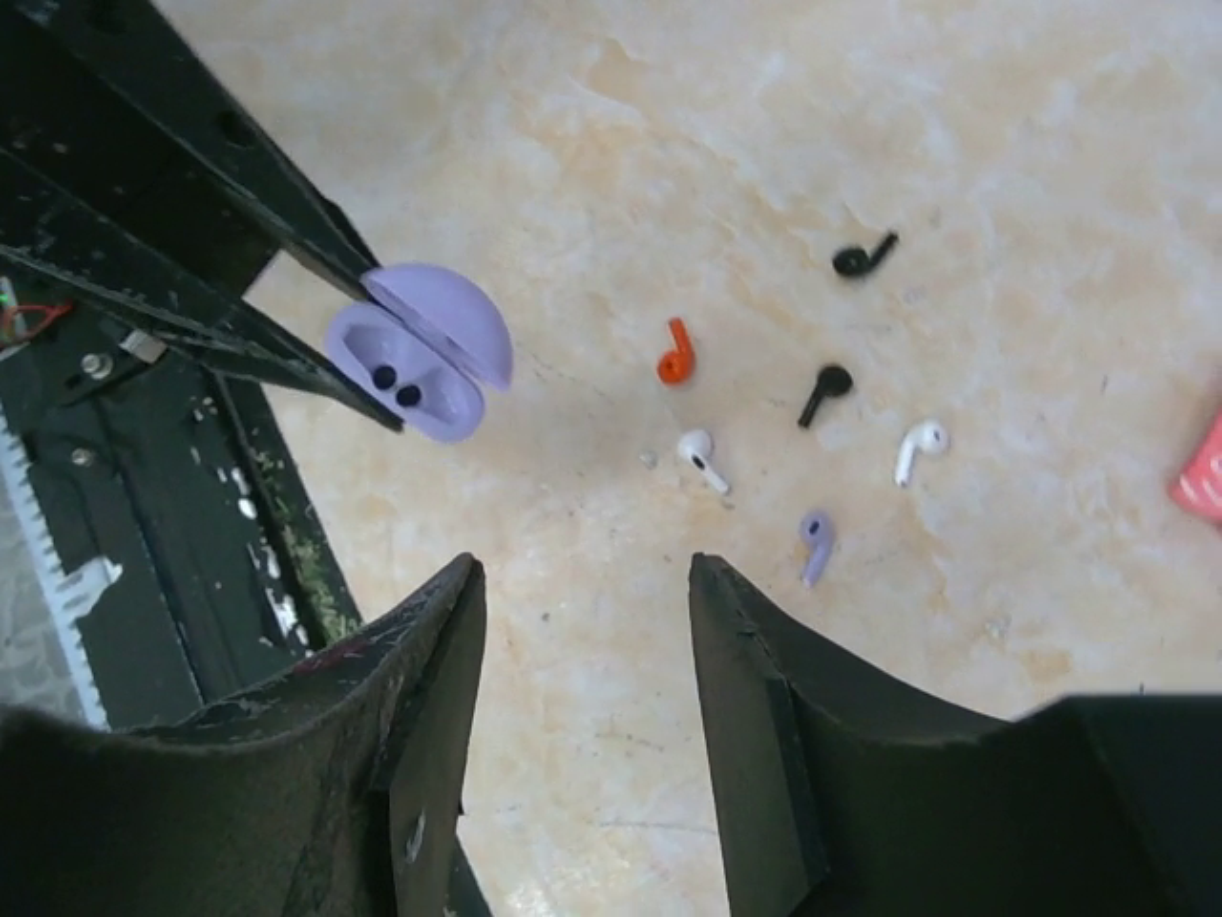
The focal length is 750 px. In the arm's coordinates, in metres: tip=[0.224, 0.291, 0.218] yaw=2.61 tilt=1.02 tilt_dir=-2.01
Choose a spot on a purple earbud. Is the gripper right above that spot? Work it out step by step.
Purple earbud: at (816, 530)
Going straight down, the gripper lands at: (658, 569)
Gap right in the picture: about 0.071 m
Gap up in the picture: about 0.019 m
Picture right, in the arm's axes = (cos(yaw), sin(yaw)) = (cos(2.61), sin(2.61)) = (-0.862, 0.507)
Picture up, in the arm's axes = (-sin(yaw), cos(yaw)) = (-0.507, -0.862)
Move = gap right * picture right + gap up * picture up = 0.071 * (-0.862, 0.507) + 0.019 * (-0.507, -0.862) = (-0.071, 0.020) m
Goal = tip + move = (0.224, 0.291) + (-0.071, 0.020) = (0.153, 0.311) m
Distance to move = sqrt((-0.071)^2 + 0.020^2) = 0.074 m
Lined up (within 0.02 m)? 0.074 >= 0.02, so no
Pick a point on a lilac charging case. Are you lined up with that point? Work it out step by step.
Lilac charging case: at (434, 325)
Going straight down, the gripper lands at: (658, 569)
Gap right in the picture: about -0.045 m
Gap up in the picture: about 0.061 m
Picture right, in the arm's axes = (cos(yaw), sin(yaw)) = (cos(2.61), sin(2.61)) = (-0.862, 0.507)
Picture up, in the arm's axes = (-sin(yaw), cos(yaw)) = (-0.507, -0.862)
Move = gap right * picture right + gap up * picture up = -0.045 * (-0.862, 0.507) + 0.061 * (-0.507, -0.862) = (0.008, -0.075) m
Goal = tip + move = (0.224, 0.291) + (0.008, -0.075) = (0.232, 0.216) m
Distance to move = sqrt(0.008^2 + (-0.075)^2) = 0.075 m
Lined up (within 0.02 m)? 0.075 >= 0.02, so no
